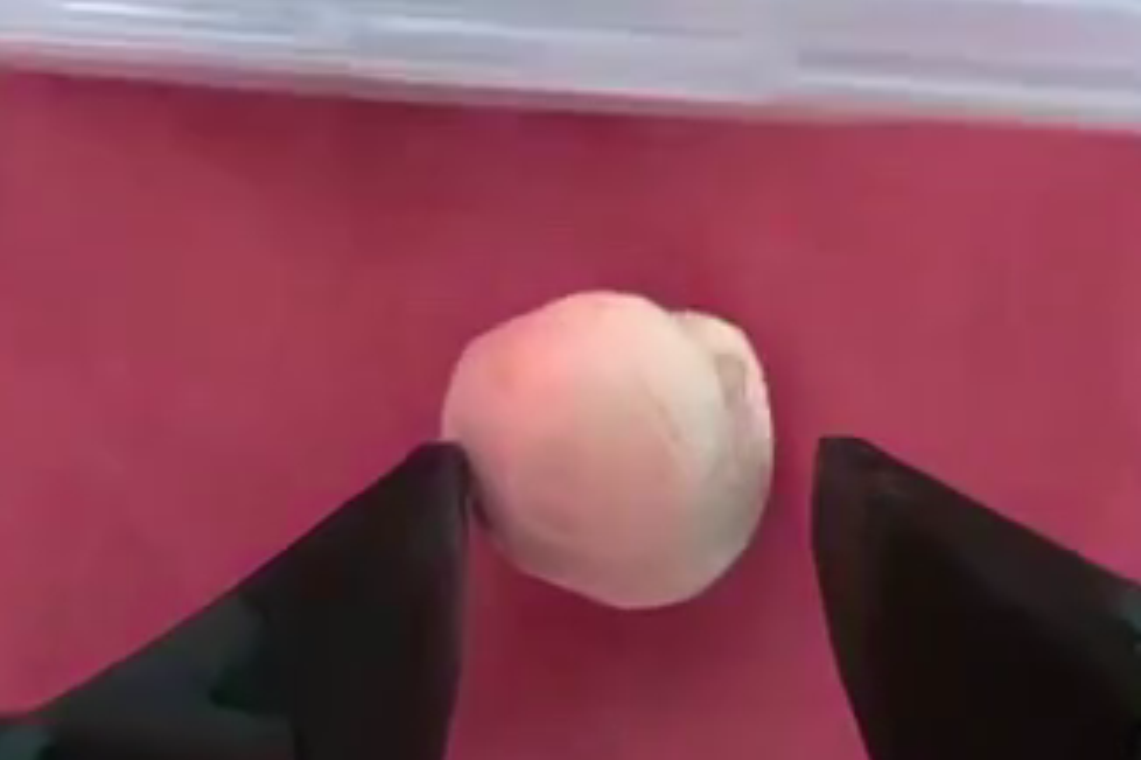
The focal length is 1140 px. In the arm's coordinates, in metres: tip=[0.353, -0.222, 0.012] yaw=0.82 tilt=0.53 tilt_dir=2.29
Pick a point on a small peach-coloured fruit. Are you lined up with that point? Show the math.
Small peach-coloured fruit: pixel (614, 450)
Where the gripper would land: (633, 490)
Offset right in the image ≈ -0.002 m
Offset up in the image ≈ 0.004 m
Image right, in the arm's axes = (cos(yaw), sin(yaw)) = (cos(0.82), sin(0.82)) = (0.682, 0.731)
Image up, in the arm's axes = (-sin(yaw), cos(yaw)) = (-0.731, 0.682)
Move = offset right × image right + offset up × image up = -0.002 × (0.682, 0.731) + 0.004 × (-0.731, 0.682) = (-0.004, 0.001) m
Goal = tip + move = (0.353, -0.222) + (-0.004, 0.001) = (0.349, -0.221) m
Distance to move = √((-0.004)² + 0.001²) = 0.004 m
Lined up (within 0.02 m)? 0.004 < 0.02, so yes
